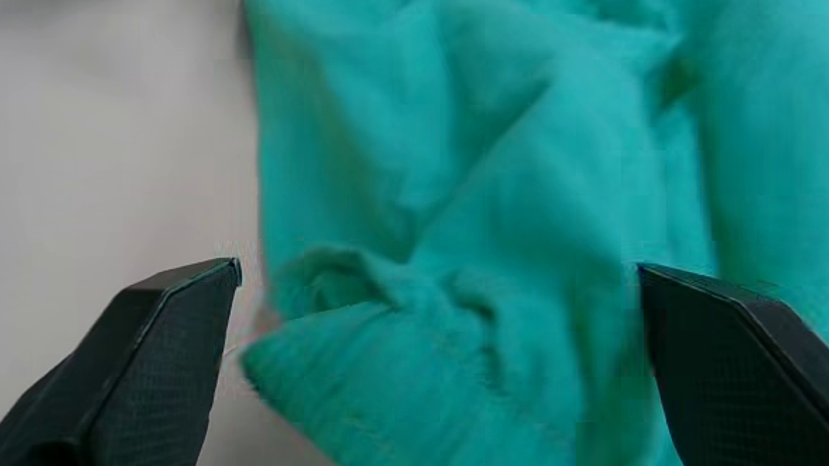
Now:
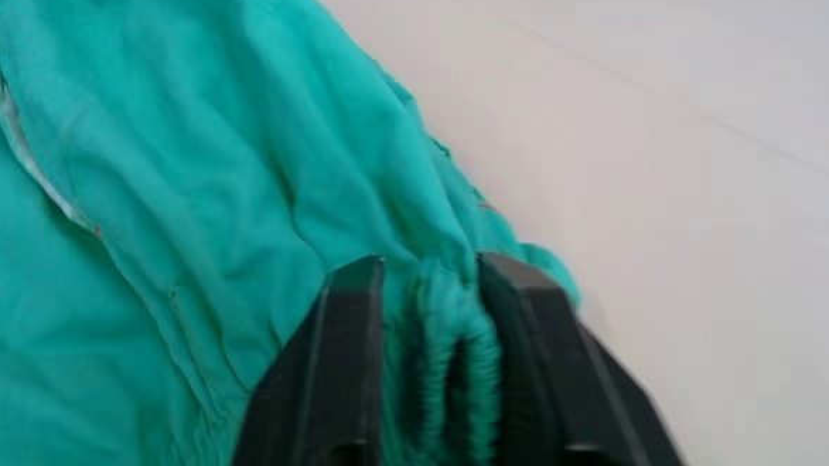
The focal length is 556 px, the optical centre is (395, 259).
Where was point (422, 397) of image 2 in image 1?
moved
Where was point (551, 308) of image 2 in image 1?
on the gripper
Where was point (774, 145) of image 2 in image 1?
out of view
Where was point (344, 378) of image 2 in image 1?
moved
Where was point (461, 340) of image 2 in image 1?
moved
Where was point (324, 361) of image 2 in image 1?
moved
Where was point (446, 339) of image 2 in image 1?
moved
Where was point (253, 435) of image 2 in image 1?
on the gripper
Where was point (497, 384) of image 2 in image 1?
on the gripper
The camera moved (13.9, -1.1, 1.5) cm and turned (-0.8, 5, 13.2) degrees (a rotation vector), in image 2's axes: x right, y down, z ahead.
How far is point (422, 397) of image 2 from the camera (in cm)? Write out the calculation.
In image 1: it moved, so can't triangulate
Estimated depth ≈ 8.0 cm
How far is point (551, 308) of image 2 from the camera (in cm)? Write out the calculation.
In image 1: it moves with the camera, so can't triangulate
Estimated depth ≈ 7.2 cm
